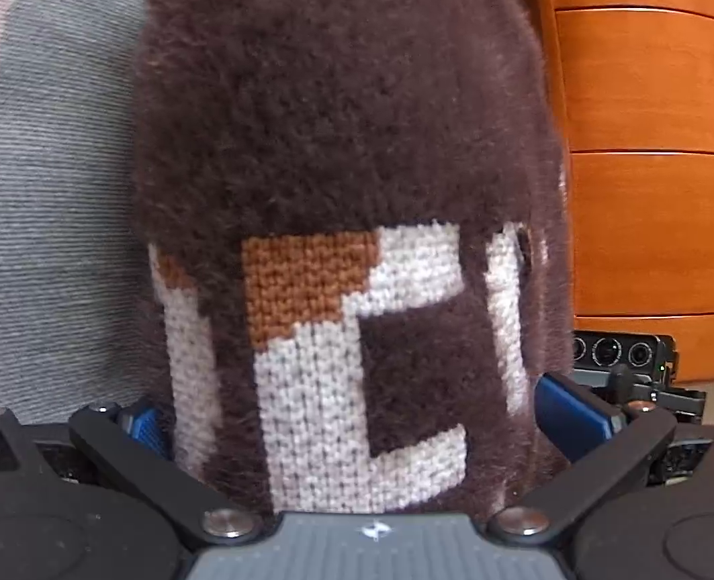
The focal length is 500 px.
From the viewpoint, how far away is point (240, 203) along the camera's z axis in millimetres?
108

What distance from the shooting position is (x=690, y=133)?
1.838 ft

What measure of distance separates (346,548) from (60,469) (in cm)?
6.3

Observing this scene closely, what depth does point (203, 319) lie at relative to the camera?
0.361 ft

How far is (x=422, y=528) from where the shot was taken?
0.208 ft

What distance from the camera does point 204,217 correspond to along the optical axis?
0.354 ft

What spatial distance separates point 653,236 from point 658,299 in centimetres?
8.6

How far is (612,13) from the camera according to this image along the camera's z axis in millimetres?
566

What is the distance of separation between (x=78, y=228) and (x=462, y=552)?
16.6cm

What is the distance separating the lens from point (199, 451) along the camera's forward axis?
112 mm

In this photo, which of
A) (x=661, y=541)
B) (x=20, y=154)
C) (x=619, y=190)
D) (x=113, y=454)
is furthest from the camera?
(x=619, y=190)

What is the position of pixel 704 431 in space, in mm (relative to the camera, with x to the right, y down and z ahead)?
(72, 31, 84)

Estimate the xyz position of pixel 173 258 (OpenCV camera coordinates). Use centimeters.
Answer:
(-4.2, -0.7, 10.9)

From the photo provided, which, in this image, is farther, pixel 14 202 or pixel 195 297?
pixel 14 202

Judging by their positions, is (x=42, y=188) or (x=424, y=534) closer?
(x=424, y=534)

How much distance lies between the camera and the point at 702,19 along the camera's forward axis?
53.4cm

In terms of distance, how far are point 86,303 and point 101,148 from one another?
59 mm
